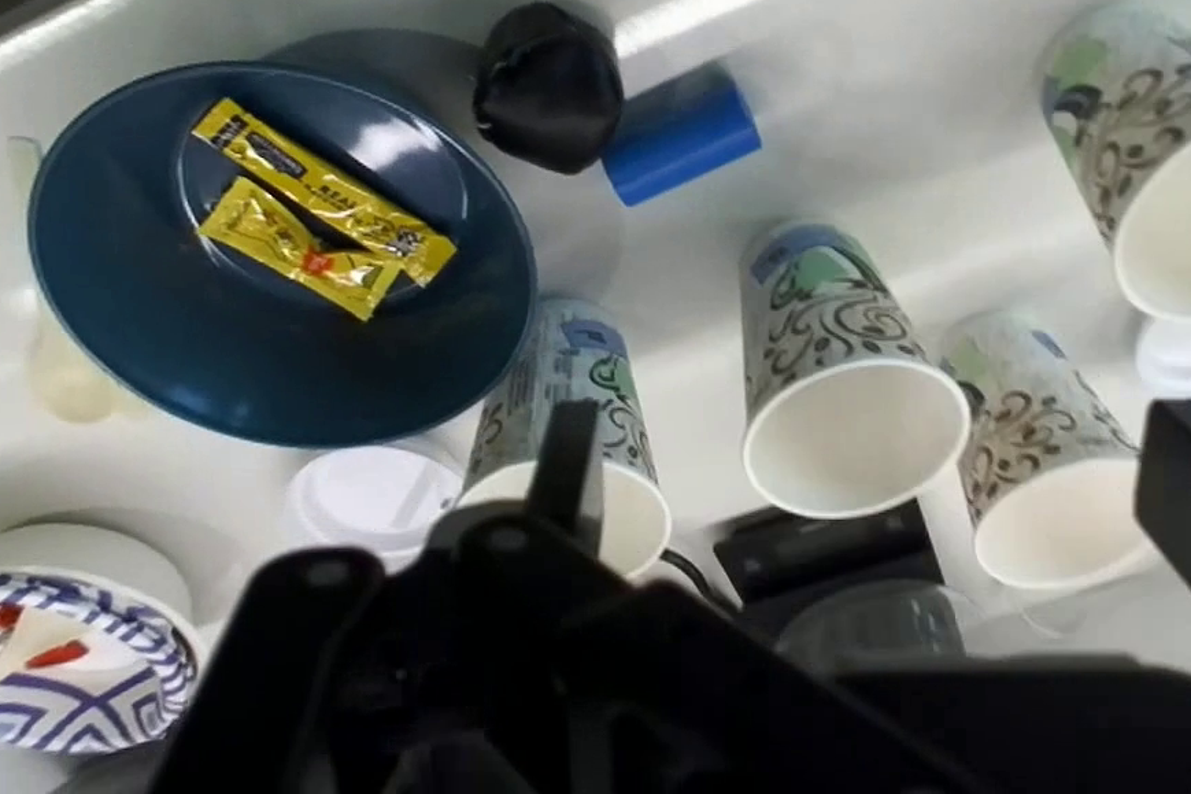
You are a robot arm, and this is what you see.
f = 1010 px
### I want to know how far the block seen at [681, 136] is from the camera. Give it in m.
0.391 meters, roughly.

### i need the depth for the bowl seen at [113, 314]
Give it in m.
Around 0.387 meters.

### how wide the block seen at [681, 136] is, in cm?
About 6.1 centimeters across.

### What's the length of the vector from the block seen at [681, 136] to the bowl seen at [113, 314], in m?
Around 0.230 meters.

